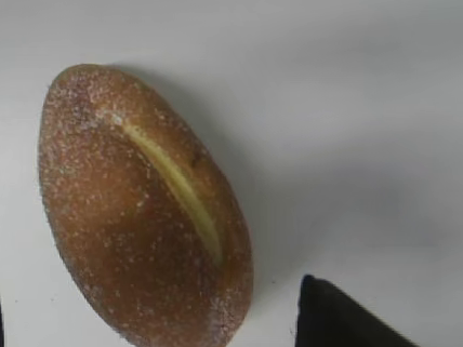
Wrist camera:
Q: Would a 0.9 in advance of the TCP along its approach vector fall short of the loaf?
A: yes
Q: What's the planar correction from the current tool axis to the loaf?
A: The in-plane displacement between the gripper axis and the loaf amounts to 0.0 in left and 0.2 in up.
